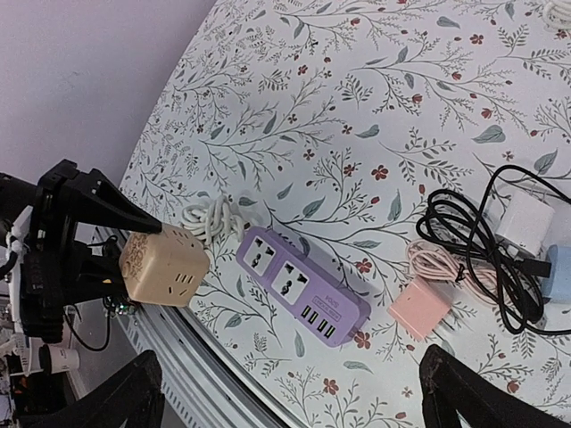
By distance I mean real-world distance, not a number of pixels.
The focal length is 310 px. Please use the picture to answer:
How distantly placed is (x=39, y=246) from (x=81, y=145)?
542mm

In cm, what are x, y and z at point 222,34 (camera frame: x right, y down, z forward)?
(-13.3, -36.8, 54.6)

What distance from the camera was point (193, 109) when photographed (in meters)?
0.528

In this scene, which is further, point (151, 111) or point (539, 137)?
point (151, 111)

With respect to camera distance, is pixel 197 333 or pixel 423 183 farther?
pixel 197 333

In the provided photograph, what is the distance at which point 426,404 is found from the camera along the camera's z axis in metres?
0.084

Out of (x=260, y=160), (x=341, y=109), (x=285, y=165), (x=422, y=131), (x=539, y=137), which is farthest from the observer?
(x=260, y=160)

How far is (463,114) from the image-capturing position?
260 mm

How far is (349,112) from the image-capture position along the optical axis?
0.337 meters

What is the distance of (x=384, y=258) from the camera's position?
0.921 feet

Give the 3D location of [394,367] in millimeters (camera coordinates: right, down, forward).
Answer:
(102, 146, 249)

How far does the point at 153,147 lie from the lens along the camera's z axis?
1.920ft

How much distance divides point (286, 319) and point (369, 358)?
0.104 meters

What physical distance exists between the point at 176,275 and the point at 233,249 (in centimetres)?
16.8

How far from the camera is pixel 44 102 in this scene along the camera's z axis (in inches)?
18.84

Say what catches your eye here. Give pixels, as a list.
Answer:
- cables (473, 242)

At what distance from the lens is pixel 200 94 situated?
1.736 feet

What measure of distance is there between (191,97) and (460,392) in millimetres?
601
